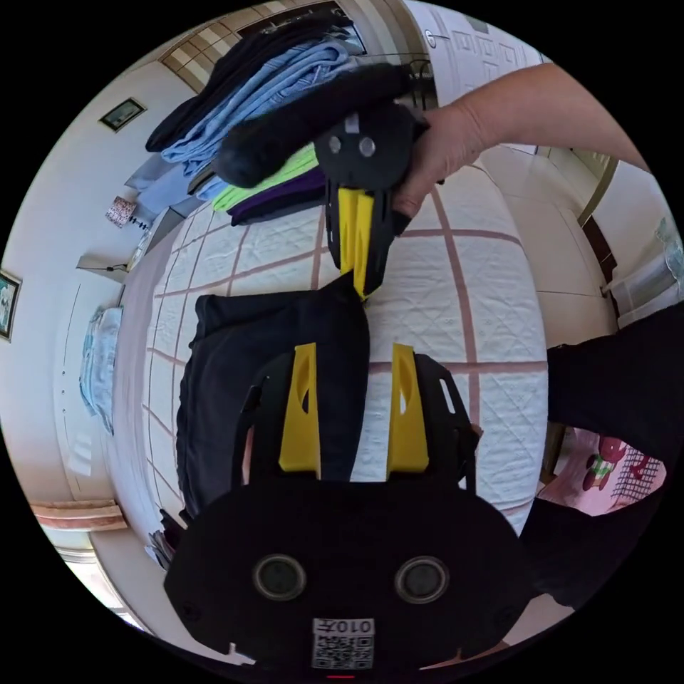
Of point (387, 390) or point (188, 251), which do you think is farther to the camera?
point (188, 251)

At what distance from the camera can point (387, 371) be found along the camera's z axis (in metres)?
0.212

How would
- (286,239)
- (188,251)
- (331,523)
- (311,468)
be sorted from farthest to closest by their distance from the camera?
(188,251)
(286,239)
(311,468)
(331,523)

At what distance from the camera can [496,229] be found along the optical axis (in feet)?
0.645

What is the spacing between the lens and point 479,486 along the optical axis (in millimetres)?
158

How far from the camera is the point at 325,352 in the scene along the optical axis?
0.213m

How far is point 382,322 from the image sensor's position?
22.4 cm

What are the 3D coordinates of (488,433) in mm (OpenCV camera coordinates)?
(155, 91, 169)

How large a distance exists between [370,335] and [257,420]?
171 mm

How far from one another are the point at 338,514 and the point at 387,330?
0.195 m

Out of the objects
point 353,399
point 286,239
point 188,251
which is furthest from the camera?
point 188,251

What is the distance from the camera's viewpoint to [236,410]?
0.839ft

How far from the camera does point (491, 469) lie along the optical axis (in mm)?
159

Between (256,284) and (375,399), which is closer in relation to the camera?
(375,399)

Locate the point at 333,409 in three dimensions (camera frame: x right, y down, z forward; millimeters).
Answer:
(-11, 64, 204)

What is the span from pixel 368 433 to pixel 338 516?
0.575ft

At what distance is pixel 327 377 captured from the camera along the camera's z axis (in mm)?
208

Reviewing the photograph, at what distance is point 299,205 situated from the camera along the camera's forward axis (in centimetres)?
29.5

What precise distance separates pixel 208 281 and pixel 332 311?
330mm

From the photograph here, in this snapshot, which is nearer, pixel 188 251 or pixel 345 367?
pixel 345 367

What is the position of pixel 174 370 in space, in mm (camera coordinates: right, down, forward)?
(-382, 51, 351)

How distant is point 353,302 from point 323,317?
0.122 ft

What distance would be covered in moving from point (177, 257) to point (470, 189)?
2.521 ft
